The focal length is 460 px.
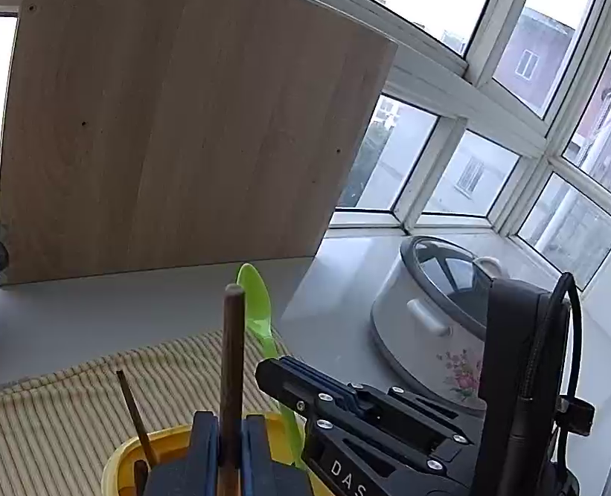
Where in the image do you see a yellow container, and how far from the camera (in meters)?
(123, 471), 0.221 meters

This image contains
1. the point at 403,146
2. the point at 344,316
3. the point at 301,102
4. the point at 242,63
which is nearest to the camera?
the point at 242,63

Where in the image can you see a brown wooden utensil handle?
(230, 348)

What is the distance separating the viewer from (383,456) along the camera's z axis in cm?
17.3

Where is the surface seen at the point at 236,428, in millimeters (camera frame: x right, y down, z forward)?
(-17, 47, 113)

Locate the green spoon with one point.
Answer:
(257, 303)

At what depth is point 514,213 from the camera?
5.218 ft

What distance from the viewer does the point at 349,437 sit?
183mm

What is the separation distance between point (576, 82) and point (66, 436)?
1.611 meters

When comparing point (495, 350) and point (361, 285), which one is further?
point (361, 285)

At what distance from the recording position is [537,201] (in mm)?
1568

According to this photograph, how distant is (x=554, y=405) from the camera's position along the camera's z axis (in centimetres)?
13.3

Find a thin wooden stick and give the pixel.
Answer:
(133, 410)

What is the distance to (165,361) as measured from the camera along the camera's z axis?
0.469m

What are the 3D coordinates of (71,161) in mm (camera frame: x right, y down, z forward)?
(-242, -99, 434)

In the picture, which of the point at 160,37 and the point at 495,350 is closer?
the point at 495,350

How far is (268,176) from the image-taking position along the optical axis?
64.9 cm

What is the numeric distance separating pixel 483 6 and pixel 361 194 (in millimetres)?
549

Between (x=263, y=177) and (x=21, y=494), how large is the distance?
50.1 cm

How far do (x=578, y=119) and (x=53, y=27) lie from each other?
1.516 m

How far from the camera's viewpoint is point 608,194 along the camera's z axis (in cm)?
137.1

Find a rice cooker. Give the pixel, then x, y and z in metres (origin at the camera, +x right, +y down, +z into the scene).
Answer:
(432, 309), at (0.158, 0.072, 0.550)

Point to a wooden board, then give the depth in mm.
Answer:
(178, 132), 511 mm
